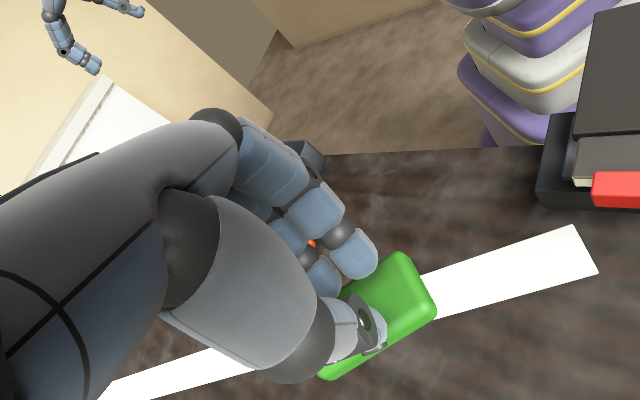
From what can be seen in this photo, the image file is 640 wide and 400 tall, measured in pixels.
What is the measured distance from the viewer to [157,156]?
78 millimetres

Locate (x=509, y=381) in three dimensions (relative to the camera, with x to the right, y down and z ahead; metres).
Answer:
(0.148, 0.141, 0.302)

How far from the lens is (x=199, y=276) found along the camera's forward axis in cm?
7.1

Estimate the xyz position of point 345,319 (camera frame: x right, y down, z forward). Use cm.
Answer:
(0.7, 3.3, 10.8)

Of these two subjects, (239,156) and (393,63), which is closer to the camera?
(239,156)

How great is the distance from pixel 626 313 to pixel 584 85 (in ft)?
0.589

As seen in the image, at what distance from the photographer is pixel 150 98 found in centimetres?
181.4

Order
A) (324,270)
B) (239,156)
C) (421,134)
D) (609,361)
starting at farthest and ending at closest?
(421,134) > (609,361) > (324,270) > (239,156)

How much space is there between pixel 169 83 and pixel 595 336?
1.959 metres

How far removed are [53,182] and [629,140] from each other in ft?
1.068

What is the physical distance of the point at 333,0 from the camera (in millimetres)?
2065

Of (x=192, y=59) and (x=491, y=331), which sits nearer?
(x=491, y=331)

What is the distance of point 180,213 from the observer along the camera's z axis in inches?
2.75

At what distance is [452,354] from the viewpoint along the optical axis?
0.337 meters

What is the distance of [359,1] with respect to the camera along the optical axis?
6.590 ft

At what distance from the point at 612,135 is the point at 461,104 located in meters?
1.248

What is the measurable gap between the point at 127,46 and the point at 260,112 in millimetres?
758

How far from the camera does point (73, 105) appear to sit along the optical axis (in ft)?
4.773

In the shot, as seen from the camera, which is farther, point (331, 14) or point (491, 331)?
point (331, 14)

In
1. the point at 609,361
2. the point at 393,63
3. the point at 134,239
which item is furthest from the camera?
the point at 393,63

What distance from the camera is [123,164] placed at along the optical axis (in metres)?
0.070

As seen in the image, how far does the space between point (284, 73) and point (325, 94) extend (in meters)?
0.557

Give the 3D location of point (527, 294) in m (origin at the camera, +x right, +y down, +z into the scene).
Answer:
(0.173, 0.079, 0.323)
